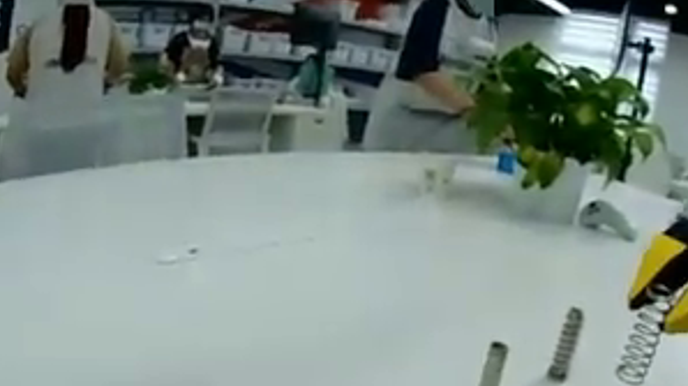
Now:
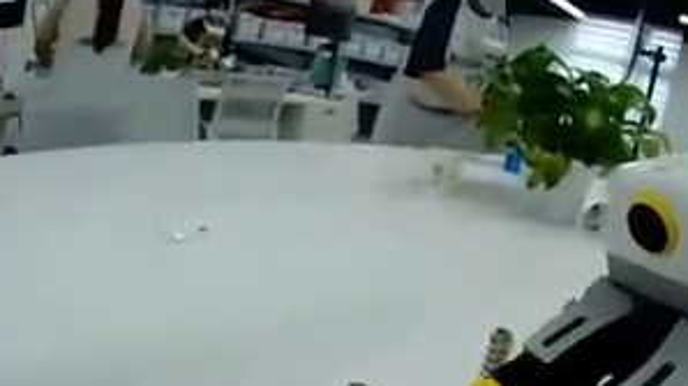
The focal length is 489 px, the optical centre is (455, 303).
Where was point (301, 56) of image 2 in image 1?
[288, 66]
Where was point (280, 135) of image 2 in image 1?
[271, 147]
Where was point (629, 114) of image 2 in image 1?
[620, 108]
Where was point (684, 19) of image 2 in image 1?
[670, 10]
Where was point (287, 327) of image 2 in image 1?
[282, 349]
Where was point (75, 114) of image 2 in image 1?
[63, 138]
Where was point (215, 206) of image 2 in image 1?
[206, 226]
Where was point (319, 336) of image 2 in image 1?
[315, 357]
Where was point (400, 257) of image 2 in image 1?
[395, 269]
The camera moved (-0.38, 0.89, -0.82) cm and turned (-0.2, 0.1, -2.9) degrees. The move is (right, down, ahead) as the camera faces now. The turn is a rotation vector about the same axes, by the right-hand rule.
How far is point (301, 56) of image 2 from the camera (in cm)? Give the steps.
Same point in image 1: (288, 66)
Lens distortion: too large to triangulate
Depth ≈ 431.0 cm
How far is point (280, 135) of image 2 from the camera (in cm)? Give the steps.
Same point in image 1: (271, 147)
Lens distortion: too large to triangulate
Depth ≈ 275.1 cm
